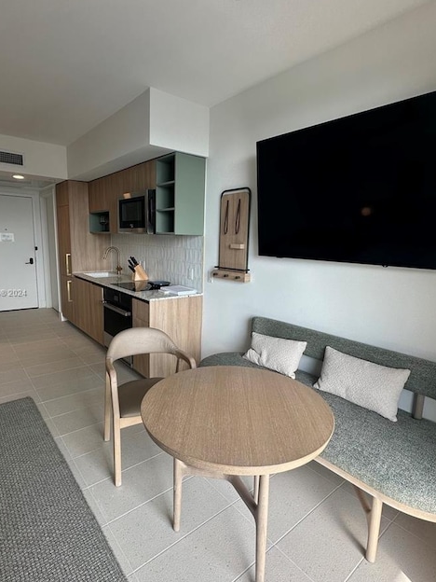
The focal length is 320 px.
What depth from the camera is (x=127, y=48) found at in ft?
7.06

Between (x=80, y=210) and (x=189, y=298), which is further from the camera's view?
(x=80, y=210)

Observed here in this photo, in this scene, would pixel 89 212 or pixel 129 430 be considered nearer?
pixel 129 430

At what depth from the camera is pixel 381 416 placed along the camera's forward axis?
72.2 inches

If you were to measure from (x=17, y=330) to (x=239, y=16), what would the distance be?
5.02m

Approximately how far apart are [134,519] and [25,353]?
3.06 metres

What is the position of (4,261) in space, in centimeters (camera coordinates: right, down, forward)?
(-405, -55, 577)

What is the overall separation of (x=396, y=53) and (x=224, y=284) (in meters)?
2.05

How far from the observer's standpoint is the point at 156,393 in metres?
1.55

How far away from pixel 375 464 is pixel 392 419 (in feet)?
1.29

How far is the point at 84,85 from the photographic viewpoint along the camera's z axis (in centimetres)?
267

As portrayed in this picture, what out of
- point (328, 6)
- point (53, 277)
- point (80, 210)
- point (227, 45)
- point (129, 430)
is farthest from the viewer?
point (53, 277)

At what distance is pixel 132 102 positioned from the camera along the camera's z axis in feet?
9.73

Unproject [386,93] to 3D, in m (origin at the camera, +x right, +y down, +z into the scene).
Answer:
(1.00, -1.18, 1.96)

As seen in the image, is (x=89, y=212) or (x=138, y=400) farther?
(x=89, y=212)

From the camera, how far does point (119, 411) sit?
1900 mm

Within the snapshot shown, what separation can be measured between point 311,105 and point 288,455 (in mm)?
2285

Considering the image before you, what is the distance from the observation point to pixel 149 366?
306cm

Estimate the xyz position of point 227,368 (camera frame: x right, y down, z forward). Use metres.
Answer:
(0.05, 0.47, 1.89)

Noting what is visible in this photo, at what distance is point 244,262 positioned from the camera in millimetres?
2865

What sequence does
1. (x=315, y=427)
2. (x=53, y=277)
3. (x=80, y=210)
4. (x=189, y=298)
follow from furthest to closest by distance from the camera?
(x=53, y=277) > (x=80, y=210) > (x=189, y=298) > (x=315, y=427)

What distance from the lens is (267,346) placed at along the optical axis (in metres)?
2.45

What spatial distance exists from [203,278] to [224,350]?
78cm
